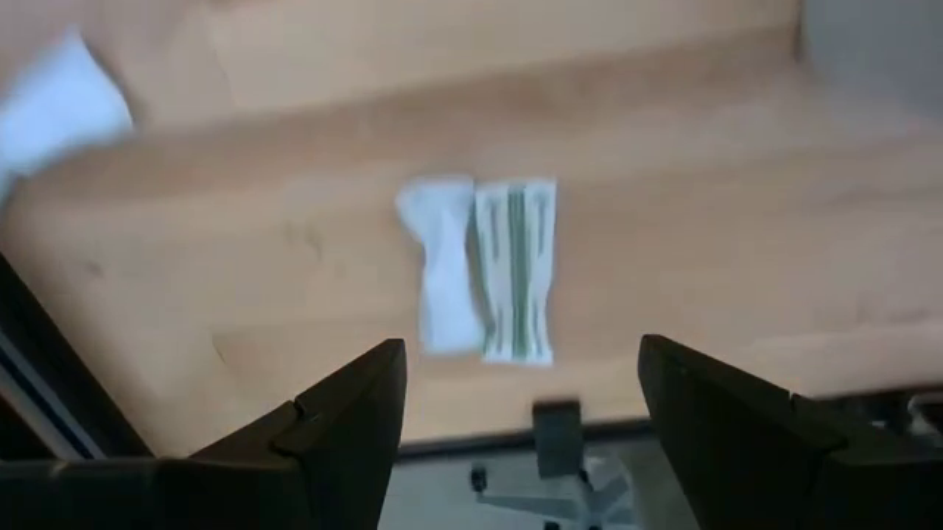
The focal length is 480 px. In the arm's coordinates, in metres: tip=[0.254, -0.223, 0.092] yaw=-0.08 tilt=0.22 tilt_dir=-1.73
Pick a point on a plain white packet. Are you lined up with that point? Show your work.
Plain white packet: pixel (436, 199)
Spot straight below the gripper: (506, 190)
Error right in the picture ≈ -0.027 m
Error up in the picture ≈ -0.003 m
Picture right, in the arm's axes = (cos(yaw), sin(yaw)) = (cos(-0.08), sin(-0.08)) = (0.997, -0.080)
Picture up, in the arm's axes = (-sin(yaw), cos(yaw)) = (0.080, 0.997)
Move = error right × picture right + error up × picture up = -0.027 × (0.997, -0.080) + (-0.003) × (0.080, 0.997) = (-0.027, -0.001) m
New position = tip + move = (0.254, -0.223) + (-0.027, -0.001) = (0.227, -0.224) m
Length of the move = √((-0.027)² + (-0.001)²) = 0.027 m
Lined up (within 0.02 m)? 0.027 ≥ 0.02, so no
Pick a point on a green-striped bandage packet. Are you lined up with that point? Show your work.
Green-striped bandage packet: pixel (516, 205)
Spot straight below the gripper: (506, 190)
Error right in the picture ≈ 0.004 m
Error up in the picture ≈ -0.006 m
Picture right, in the arm's axes = (cos(yaw), sin(yaw)) = (cos(-0.08), sin(-0.08)) = (0.997, -0.080)
Picture up, in the arm's axes = (-sin(yaw), cos(yaw)) = (0.080, 0.997)
Move = error right × picture right + error up × picture up = 0.004 × (0.997, -0.080) + (-0.006) × (0.080, 0.997) = (0.004, -0.006) m
New position = tip + move = (0.254, -0.223) + (0.004, -0.006) = (0.258, -0.229) m
Length of the move = √(0.004² + (-0.006)²) = 0.007 m
Lined up (within 0.02 m)? 0.007 < 0.02, so yes
